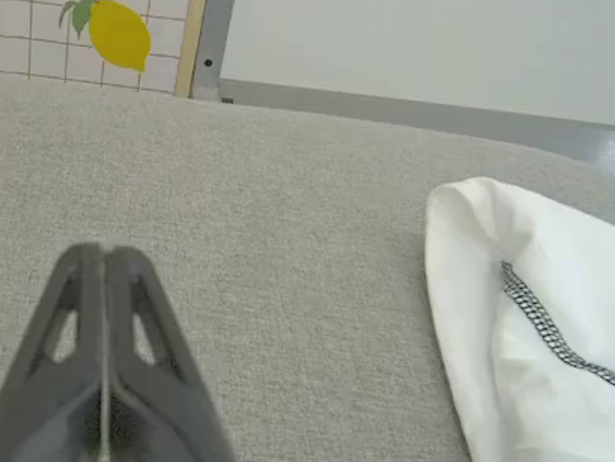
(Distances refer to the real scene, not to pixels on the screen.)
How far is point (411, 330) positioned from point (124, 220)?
12.7cm

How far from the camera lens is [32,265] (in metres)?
0.29

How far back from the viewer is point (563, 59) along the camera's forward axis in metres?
1.23

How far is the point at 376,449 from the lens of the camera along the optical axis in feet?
0.88

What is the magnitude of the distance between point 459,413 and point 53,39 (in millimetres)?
790

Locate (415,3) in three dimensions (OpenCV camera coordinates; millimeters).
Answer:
(149, -324, 1140)

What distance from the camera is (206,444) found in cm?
7.5

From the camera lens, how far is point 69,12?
89.6 cm

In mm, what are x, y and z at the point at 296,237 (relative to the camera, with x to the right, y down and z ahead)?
(-5, 3, 357)

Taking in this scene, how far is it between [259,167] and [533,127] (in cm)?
98.5

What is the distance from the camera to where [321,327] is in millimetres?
309

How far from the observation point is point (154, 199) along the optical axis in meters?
0.35

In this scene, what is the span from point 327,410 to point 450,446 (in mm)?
43

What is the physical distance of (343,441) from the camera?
266 mm

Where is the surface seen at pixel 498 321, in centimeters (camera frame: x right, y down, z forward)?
(6.9, 3.4, 31.9)

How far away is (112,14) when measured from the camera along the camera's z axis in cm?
90.8

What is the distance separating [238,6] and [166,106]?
694 millimetres
